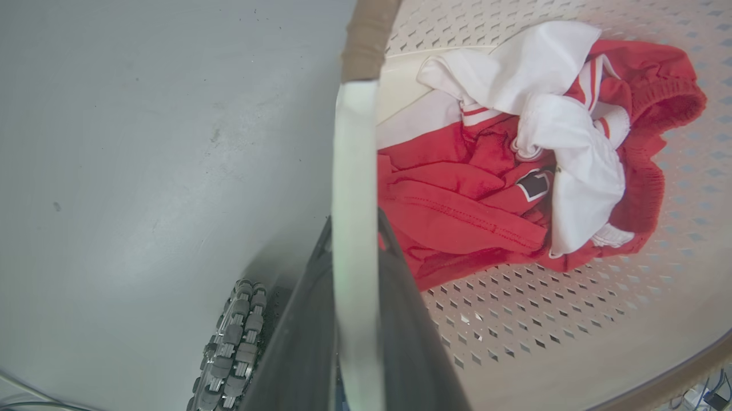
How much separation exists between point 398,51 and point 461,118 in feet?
0.240

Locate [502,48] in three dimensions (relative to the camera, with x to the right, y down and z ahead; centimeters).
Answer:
(10.2, -11.0, 20.8)

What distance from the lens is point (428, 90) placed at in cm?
23.2

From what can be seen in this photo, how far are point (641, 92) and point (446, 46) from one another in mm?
147

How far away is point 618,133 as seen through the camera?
20.0 centimetres

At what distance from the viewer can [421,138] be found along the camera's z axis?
236mm

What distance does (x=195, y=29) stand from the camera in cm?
34.8

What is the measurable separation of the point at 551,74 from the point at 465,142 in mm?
74

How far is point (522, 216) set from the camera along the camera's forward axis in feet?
0.718

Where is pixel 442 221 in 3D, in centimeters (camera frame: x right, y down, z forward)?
(6.1, 2.0, 22.6)

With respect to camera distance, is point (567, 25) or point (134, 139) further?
point (134, 139)

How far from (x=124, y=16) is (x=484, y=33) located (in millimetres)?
420

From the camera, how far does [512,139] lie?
21.6 centimetres

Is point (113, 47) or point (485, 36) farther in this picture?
point (113, 47)

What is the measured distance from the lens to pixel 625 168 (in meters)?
0.213

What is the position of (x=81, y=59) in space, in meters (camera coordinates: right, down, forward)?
(-0.359, -0.173, 0.334)

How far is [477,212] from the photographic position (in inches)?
8.64

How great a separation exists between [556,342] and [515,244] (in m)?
0.072

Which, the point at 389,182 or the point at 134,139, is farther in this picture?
the point at 134,139

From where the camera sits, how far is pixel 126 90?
13.76 inches

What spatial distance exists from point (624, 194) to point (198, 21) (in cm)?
48.8
